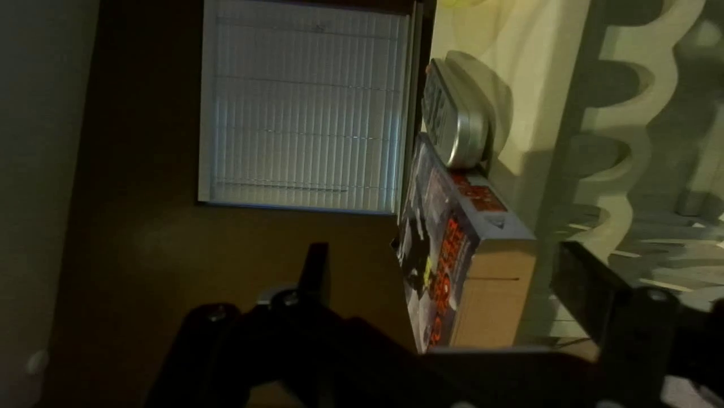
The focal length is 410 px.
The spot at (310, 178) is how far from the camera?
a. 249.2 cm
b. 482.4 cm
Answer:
a. 249.2 cm
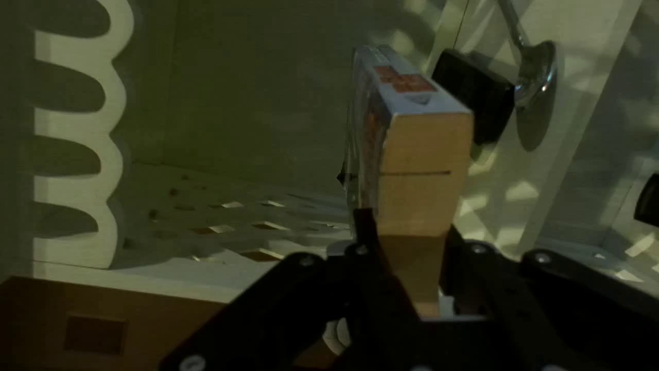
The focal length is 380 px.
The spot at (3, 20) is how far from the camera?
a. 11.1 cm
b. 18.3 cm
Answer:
b. 18.3 cm
